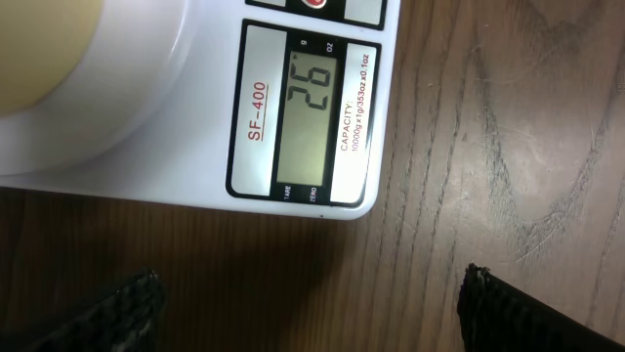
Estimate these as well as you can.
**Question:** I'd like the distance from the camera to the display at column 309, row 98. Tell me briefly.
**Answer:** Estimated at 12.7 centimeters.

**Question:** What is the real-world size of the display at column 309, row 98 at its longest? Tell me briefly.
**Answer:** Around 5.2 centimeters, longest side.

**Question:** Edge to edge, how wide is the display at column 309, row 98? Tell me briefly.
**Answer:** About 1.9 centimeters.

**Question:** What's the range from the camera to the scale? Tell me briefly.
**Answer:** I'd say 12.4 centimeters.

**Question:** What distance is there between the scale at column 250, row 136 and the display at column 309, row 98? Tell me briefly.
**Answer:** Just about 2.8 centimeters.

